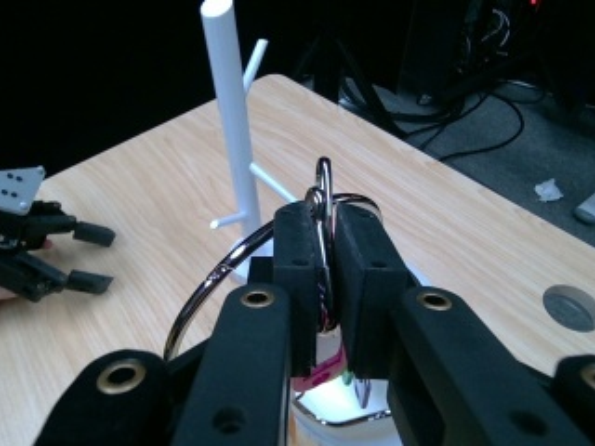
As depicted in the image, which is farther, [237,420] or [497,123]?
[497,123]

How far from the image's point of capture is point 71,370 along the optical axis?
357 millimetres

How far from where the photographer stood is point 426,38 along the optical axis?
146.7 cm

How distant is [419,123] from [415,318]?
1.70 meters

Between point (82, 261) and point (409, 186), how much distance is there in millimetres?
386

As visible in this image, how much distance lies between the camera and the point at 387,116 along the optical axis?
1.56m

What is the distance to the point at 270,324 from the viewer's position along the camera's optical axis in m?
0.07

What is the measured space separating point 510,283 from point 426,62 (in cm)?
134.8

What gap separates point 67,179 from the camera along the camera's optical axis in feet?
1.74

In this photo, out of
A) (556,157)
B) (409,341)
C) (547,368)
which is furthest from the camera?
(556,157)

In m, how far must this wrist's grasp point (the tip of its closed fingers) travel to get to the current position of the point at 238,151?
0.21

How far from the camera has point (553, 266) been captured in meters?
0.41

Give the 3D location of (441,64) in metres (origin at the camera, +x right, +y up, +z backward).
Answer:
(0.533, 0.589, -1.501)

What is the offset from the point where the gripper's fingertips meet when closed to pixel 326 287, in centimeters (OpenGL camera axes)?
(0.0, -0.9, 1.6)

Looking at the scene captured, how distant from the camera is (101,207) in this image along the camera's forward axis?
0.49m

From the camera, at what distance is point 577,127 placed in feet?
5.22

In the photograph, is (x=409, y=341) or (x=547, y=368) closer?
(x=409, y=341)

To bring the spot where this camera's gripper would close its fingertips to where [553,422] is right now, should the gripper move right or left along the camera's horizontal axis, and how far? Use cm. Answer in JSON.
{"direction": "right", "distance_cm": 2.4}

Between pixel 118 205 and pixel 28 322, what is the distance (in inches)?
6.47

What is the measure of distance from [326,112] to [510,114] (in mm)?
1376

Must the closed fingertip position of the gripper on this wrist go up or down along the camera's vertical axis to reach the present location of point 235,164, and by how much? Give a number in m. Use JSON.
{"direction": "up", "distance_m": 0.052}

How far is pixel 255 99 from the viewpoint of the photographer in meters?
0.64

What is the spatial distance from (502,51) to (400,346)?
196.4cm

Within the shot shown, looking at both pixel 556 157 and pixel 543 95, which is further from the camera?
pixel 543 95

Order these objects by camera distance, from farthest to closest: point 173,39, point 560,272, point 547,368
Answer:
point 173,39
point 560,272
point 547,368

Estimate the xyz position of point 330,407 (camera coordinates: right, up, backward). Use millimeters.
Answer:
(21, -118, -257)

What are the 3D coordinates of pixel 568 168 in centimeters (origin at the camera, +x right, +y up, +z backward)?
(95.7, 19.4, -144.0)
